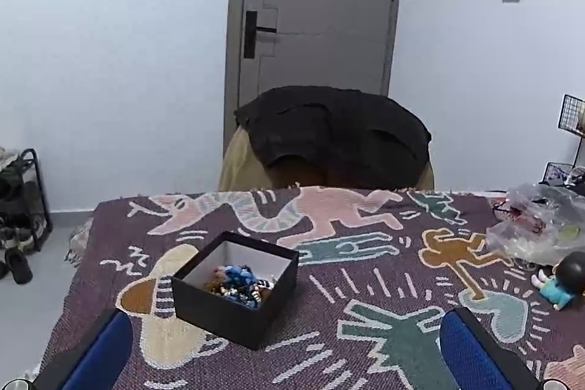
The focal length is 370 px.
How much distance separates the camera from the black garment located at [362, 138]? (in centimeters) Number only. 87.1
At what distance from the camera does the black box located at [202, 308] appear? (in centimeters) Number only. 37.2
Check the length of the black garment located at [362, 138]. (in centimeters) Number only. 49.1
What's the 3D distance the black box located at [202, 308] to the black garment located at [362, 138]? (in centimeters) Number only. 62.9
